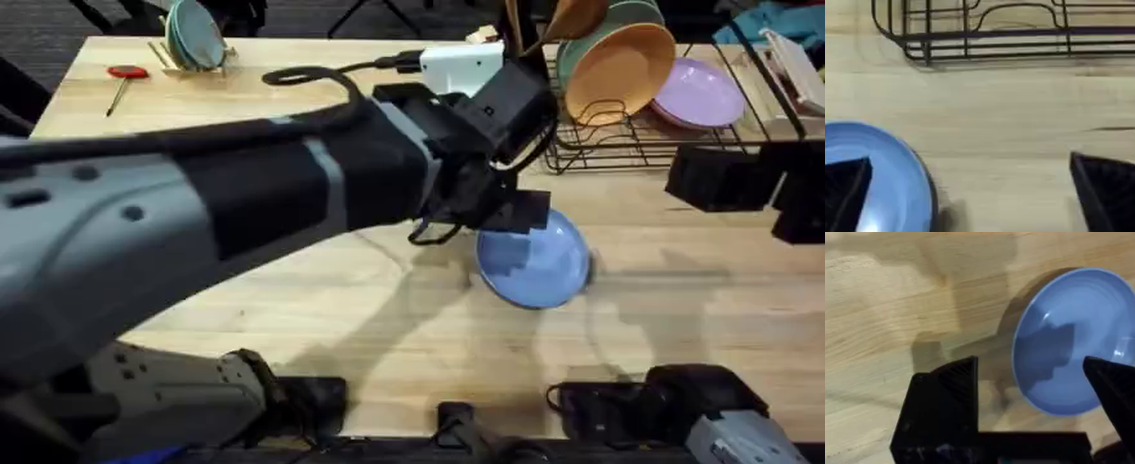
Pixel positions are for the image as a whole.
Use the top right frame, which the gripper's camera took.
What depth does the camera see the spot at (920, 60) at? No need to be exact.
~48 centimeters.
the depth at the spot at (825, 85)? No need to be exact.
~47 centimeters.
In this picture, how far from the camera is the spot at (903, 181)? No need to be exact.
~44 centimeters.
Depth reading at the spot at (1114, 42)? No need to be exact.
~50 centimeters.
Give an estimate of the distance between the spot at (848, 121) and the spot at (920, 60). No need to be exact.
~10 centimeters.
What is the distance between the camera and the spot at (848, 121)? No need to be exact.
~44 centimeters.
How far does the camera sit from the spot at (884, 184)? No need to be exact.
~44 centimeters.
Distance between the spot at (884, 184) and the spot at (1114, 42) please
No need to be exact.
~29 centimeters.
